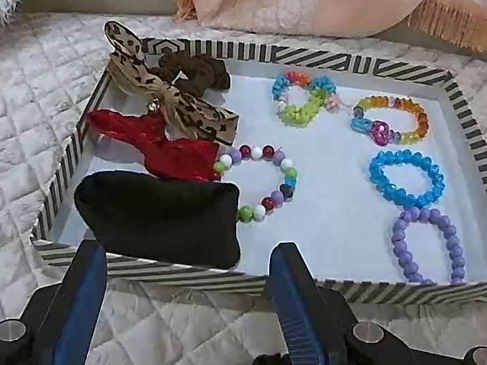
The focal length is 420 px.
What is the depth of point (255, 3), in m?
0.453
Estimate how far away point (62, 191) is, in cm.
28.6
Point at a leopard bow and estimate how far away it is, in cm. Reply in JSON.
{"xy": [171, 104], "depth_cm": 33.8}
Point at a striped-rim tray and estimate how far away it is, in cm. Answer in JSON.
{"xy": [478, 146], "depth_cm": 29.2}
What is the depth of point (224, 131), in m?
0.322
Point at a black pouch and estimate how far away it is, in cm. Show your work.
Location: (158, 213)
Endpoints: (75, 202), (236, 226)
Apparent size = sqrt((236 - 75)**2 + (226 - 202)**2) = 163 px
Real size ~ 10.0 cm
Depth = focal length * real size / apparent size = 420 * 10.0 / 163 = 25.8 cm
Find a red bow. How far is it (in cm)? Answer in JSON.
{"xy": [171, 152], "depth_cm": 30.3}
